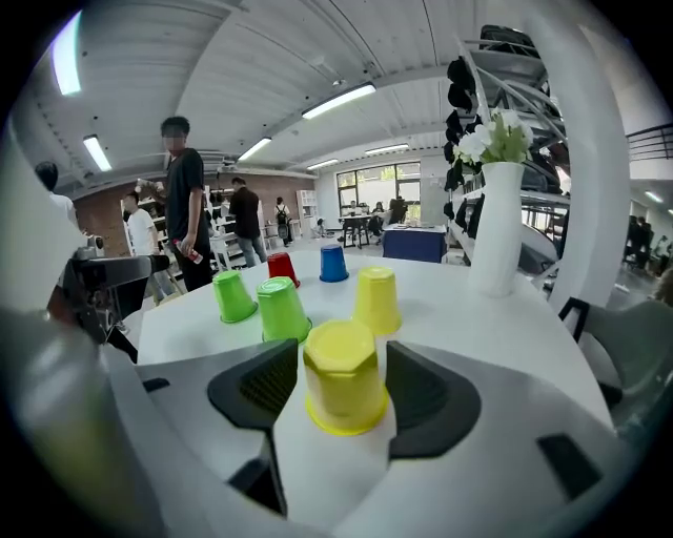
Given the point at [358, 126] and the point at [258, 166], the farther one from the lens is the point at [258, 166].
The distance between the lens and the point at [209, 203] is 3.1m.
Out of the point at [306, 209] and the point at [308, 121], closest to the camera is the point at [308, 121].
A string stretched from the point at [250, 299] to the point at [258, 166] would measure 5.8m.
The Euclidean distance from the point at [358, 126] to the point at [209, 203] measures 4.1m.
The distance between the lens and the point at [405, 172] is 4.7m.
